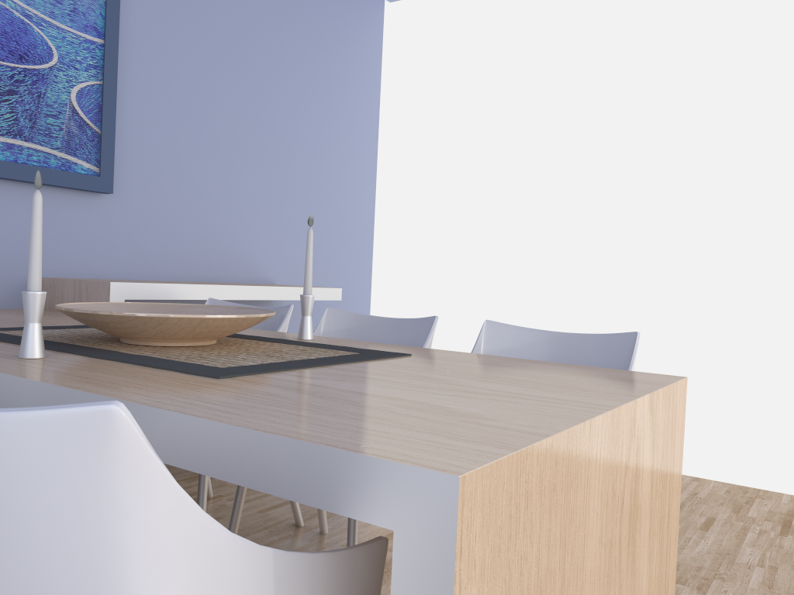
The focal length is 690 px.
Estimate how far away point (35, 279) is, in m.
1.250
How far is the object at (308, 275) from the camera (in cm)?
190.3
